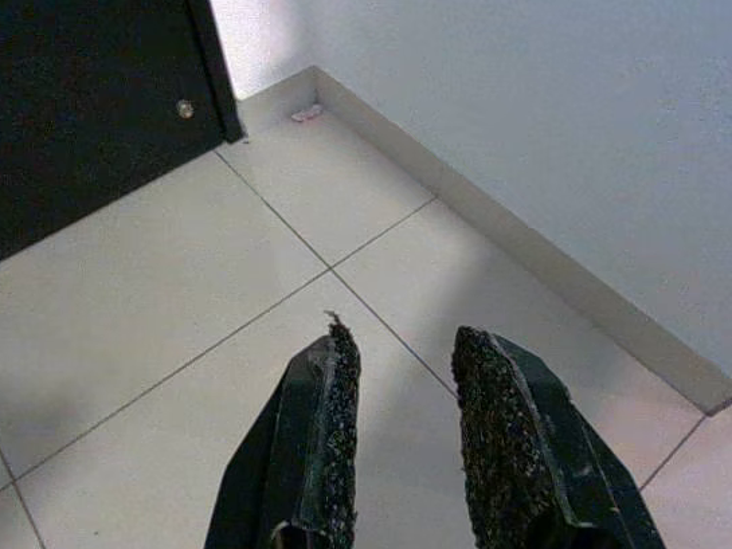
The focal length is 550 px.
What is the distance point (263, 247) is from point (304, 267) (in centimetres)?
9.1

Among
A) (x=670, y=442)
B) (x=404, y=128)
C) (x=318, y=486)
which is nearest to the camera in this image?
(x=318, y=486)

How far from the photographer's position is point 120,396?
84.7 centimetres

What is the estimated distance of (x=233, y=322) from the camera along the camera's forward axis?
0.913m

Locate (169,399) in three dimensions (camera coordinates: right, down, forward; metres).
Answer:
(-0.308, 0.195, 0.842)

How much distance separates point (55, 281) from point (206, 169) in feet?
1.184

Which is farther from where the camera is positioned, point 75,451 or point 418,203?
point 418,203

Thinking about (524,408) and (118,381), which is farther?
(118,381)

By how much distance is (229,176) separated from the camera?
1.105 metres

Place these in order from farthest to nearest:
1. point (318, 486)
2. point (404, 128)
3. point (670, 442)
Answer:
point (404, 128) > point (670, 442) > point (318, 486)

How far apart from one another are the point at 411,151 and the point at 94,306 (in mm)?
647

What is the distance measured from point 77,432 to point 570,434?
90.6 centimetres

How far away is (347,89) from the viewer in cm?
110.5

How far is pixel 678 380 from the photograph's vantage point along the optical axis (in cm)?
83.6

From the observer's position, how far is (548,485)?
0.226 ft

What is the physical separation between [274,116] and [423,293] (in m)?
0.538

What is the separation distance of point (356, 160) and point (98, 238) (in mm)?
530

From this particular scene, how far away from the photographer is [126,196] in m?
1.076

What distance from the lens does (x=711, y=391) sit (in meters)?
0.805

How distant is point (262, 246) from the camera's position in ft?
3.289

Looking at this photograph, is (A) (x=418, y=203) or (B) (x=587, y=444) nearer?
(B) (x=587, y=444)

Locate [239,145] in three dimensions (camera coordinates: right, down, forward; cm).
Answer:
(-26.9, -27.9, 115.5)

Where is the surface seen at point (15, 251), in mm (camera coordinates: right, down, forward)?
(-652, -44, 992)
